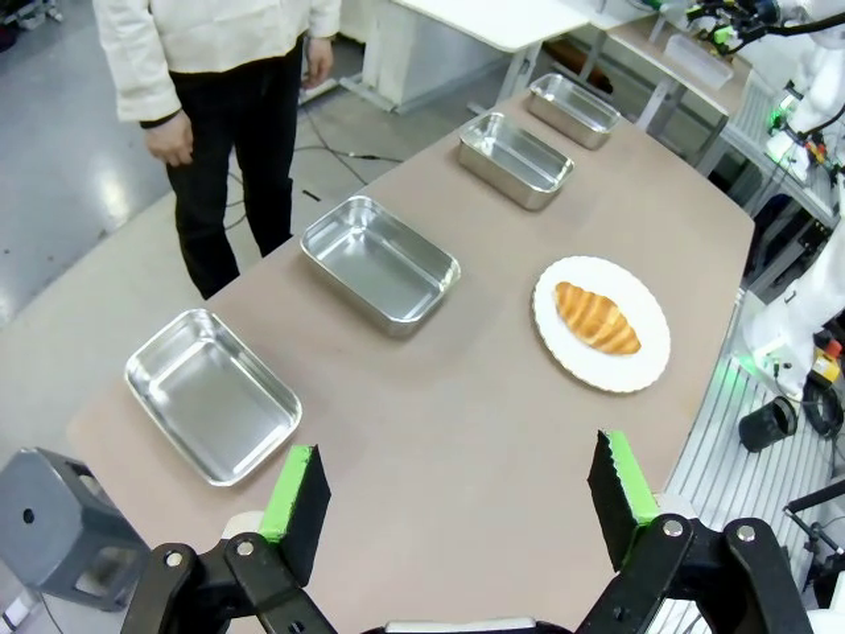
Of the bread near <596, 320> and the white plate near <641, 377>, the smaller one in real life is the bread.
For the bread near <596, 320> to end up where the white plate near <641, 377> is, the camera-frame move is 6.7 centimeters to the right, 7.8 centimeters down and 0.8 centimeters back.
